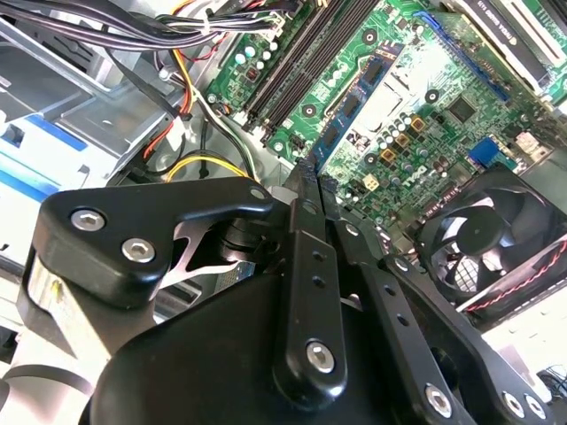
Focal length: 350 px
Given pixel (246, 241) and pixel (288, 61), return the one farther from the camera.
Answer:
pixel (288, 61)
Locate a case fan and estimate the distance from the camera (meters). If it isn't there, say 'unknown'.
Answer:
(482, 240), 0.25 meters
